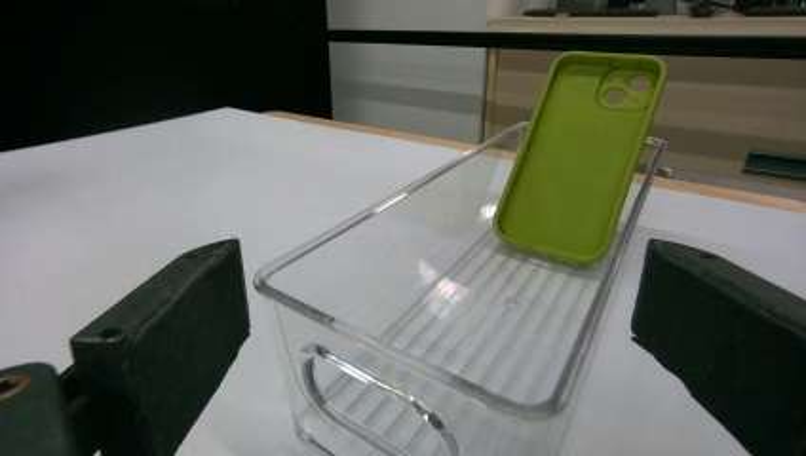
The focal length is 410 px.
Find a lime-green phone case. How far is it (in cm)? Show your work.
Location: (567, 189)
Endpoints: (529, 132), (634, 167)
Size in pixels = √((634 - 529)² + (167 - 132)²) = 111 px
Actual size ≈ 7.3 cm
Depth = focal length × actual size / size in pixels = 410 × 7.3 / 111 = 27.0 cm
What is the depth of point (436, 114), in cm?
164.0
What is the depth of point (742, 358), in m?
0.07
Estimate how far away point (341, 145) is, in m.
0.52
